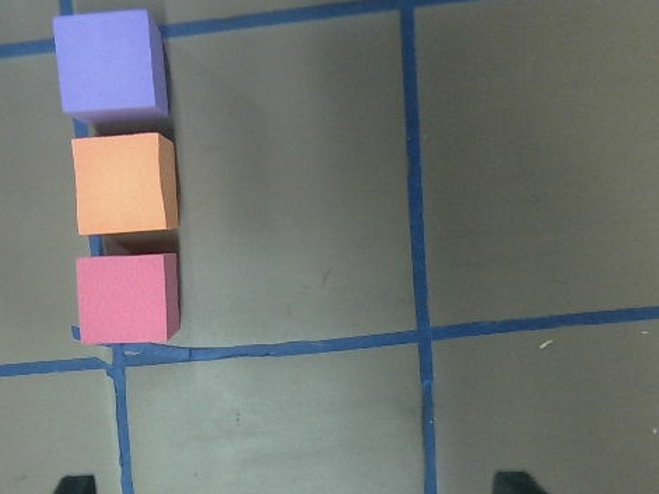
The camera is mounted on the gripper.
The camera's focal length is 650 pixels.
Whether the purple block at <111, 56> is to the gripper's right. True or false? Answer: false
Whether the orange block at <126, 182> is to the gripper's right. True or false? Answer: false
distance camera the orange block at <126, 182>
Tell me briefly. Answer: Close to 43.5 cm.
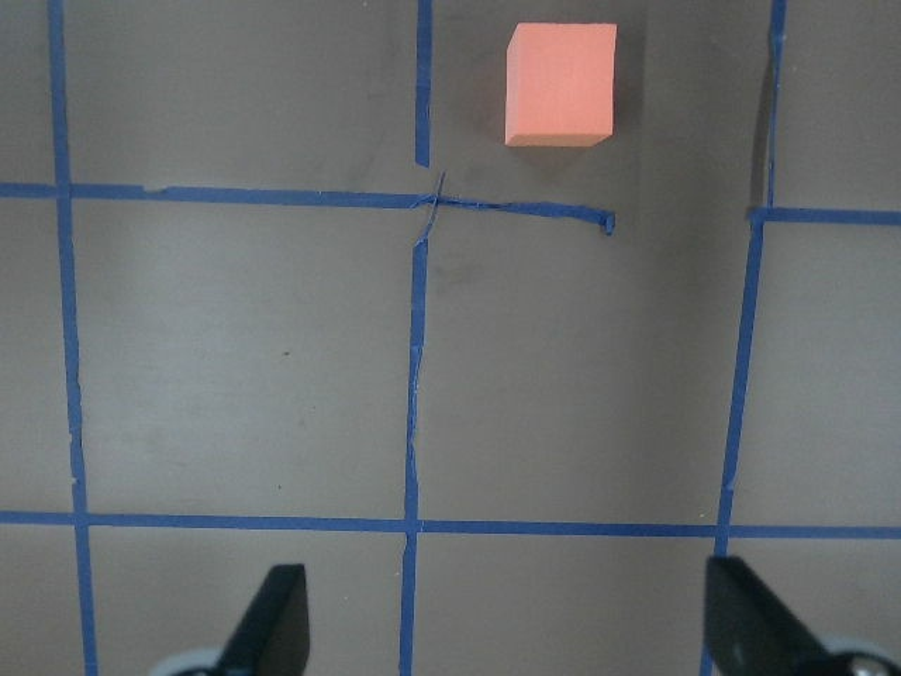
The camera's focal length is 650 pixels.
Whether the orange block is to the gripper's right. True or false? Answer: true
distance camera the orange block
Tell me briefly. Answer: Close to 38.8 cm.
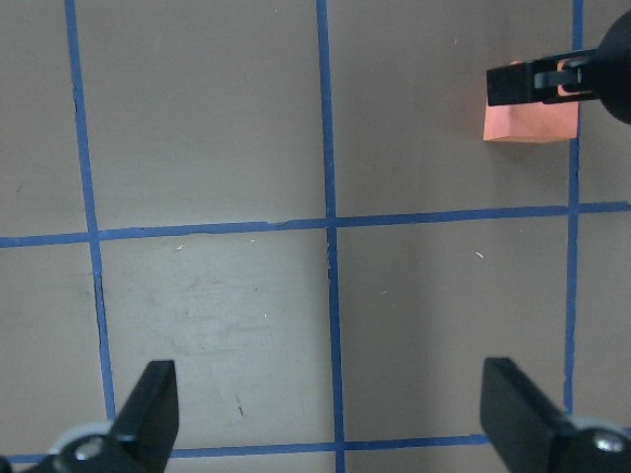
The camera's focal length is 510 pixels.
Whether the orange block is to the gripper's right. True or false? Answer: true
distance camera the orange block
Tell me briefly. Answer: Close to 43.6 cm.
